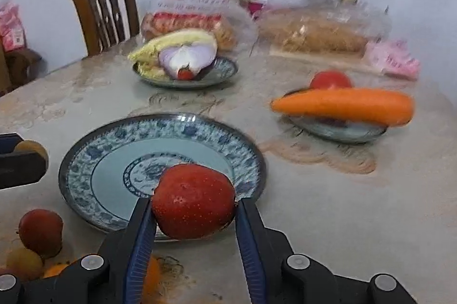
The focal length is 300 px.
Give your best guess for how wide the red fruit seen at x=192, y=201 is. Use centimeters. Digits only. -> 3.2
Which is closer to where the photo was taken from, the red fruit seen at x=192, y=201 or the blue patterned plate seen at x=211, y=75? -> red fruit
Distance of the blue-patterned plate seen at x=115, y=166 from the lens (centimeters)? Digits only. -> 26.1
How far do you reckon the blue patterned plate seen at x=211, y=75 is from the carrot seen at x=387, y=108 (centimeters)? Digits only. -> 26.8
